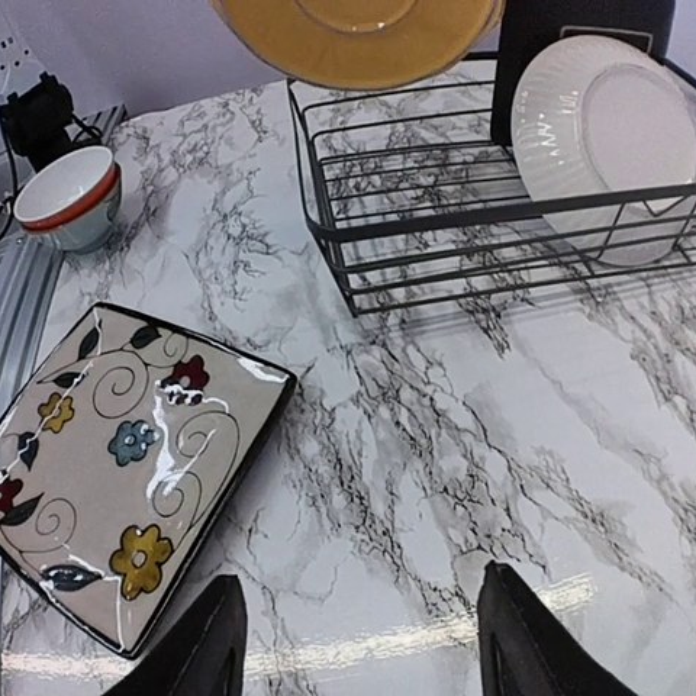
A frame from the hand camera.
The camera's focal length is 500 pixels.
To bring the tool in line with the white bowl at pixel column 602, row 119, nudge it right.
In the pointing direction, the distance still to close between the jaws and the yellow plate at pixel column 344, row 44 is 0.27m.
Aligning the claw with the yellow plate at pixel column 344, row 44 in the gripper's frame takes 0.01m left and 0.13m up.
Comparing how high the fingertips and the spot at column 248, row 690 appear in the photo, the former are higher.
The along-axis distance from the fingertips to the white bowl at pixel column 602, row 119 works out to 0.30m.
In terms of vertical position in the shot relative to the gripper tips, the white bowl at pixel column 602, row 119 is further up.
